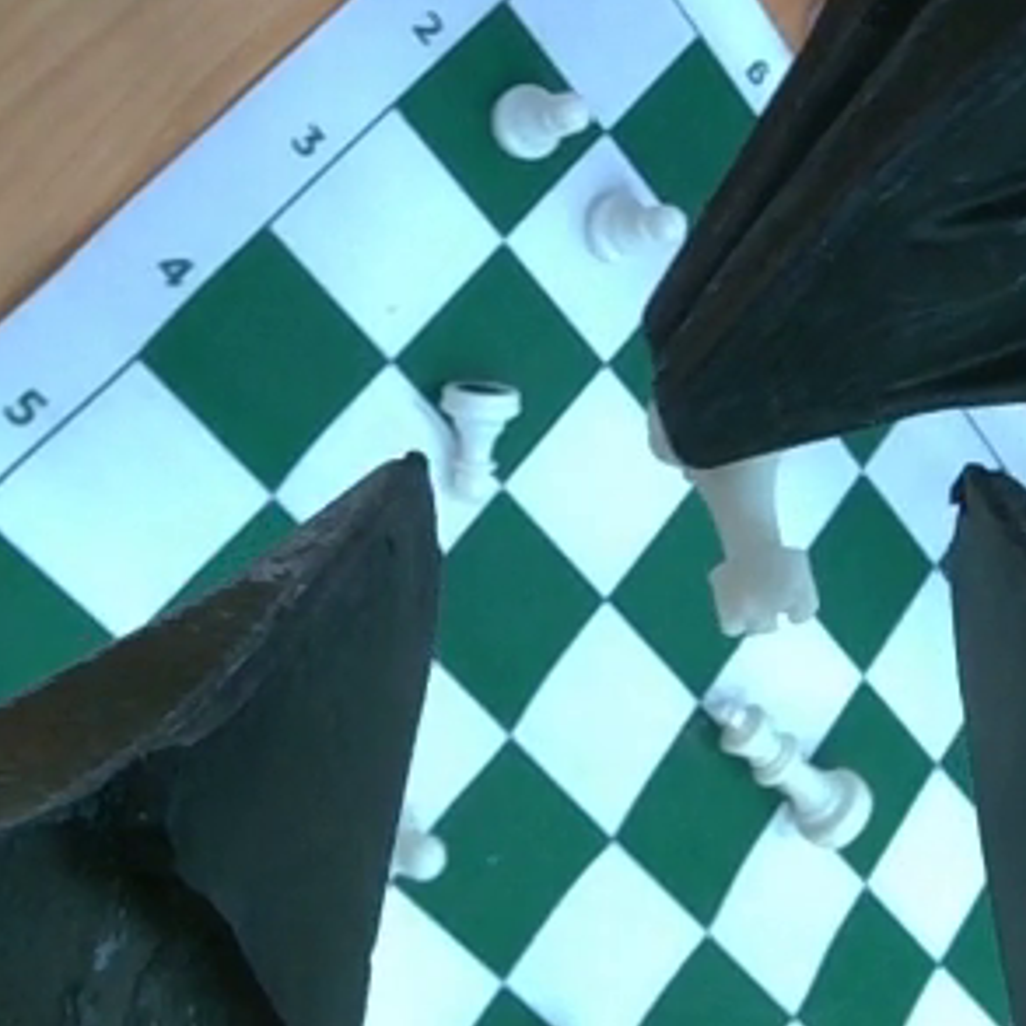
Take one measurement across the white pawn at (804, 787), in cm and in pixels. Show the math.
Physical size ≈ 4.1 cm
Opposite edges: (723, 733), (863, 826)
Size in the image = √((863 - 723)² + (826 - 733)²) = 168 px
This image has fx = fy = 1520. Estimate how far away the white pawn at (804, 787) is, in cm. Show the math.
Depth = focal length × physical size / size in the image = 1520 × 4.1 / 168 = 37.1 cm
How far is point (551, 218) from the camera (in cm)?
33.2
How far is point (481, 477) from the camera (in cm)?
31.2
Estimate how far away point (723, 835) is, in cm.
35.4
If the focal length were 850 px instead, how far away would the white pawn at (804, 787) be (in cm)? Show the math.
Depth = focal length × physical size / size in the image = 850 × 4.1 / 168 = 20.7 cm
